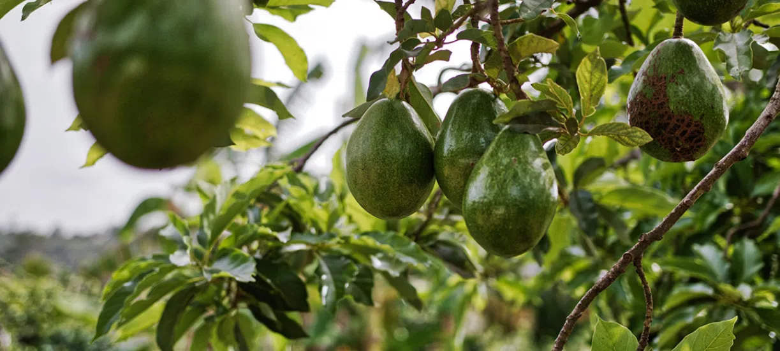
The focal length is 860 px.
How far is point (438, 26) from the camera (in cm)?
91.9
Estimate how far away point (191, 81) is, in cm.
60.2
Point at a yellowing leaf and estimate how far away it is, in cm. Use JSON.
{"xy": [591, 82], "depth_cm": 88.0}
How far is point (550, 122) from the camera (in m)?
0.870
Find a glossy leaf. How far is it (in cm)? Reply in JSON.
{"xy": [622, 133], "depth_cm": 87.3}
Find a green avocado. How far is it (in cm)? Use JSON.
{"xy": [510, 195], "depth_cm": 82.3}
